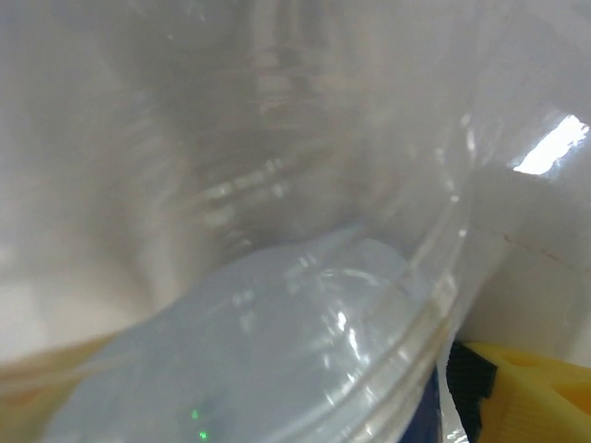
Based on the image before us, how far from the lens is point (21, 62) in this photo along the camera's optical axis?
0.245ft

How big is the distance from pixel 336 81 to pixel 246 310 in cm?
5.7

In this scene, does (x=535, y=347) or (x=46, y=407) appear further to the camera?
(x=535, y=347)

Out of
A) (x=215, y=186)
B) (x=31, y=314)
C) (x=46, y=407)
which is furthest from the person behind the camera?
(x=31, y=314)

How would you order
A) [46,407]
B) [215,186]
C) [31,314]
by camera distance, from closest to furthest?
[46,407] < [215,186] < [31,314]

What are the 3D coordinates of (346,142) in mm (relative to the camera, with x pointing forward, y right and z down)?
(76, 10, -16)

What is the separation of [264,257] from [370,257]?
25mm

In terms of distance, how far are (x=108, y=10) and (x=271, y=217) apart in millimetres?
51

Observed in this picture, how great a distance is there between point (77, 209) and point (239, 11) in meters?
0.06

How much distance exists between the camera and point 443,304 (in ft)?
0.28

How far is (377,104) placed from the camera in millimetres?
73

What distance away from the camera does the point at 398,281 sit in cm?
8.6

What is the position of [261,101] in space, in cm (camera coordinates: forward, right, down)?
(7.5, -0.7, -2.4)

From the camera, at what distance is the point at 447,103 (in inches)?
2.78

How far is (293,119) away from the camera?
76 mm

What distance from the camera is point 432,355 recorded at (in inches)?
3.47

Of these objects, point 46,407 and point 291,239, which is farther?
point 291,239

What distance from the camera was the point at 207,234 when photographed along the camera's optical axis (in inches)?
3.46

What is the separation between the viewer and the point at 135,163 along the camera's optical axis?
0.274 feet

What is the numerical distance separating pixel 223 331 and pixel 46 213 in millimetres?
53

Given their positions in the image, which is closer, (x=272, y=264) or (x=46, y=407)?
(x=46, y=407)

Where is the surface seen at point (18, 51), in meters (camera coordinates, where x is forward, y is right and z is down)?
(0.074, -0.055, -0.034)
